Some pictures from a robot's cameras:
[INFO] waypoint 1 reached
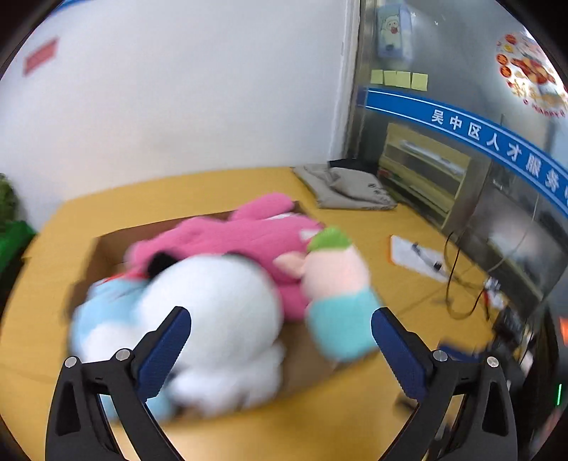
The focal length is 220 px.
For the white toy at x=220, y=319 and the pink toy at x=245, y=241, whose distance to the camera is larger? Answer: The pink toy.
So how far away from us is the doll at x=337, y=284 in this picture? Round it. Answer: 26 cm.
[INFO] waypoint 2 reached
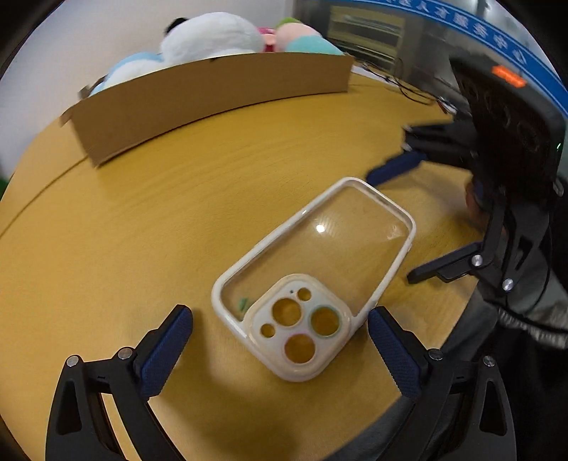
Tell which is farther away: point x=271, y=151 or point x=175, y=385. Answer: Point x=271, y=151.
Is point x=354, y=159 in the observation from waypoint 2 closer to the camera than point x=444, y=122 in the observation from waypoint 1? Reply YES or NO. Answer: YES.
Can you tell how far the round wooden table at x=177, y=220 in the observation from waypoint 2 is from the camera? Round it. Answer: 15 cm.
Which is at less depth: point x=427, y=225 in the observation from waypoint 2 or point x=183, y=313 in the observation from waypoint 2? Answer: Point x=183, y=313 in the observation from waypoint 2.
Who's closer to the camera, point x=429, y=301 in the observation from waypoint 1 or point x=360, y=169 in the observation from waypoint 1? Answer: Point x=429, y=301 in the observation from waypoint 1.
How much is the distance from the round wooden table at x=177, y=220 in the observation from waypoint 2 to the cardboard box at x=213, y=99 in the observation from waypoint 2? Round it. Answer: 18 cm.
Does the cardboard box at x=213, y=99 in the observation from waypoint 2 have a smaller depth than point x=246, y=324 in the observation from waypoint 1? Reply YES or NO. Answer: NO.
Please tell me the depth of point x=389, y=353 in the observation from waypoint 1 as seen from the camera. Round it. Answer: 8 cm.
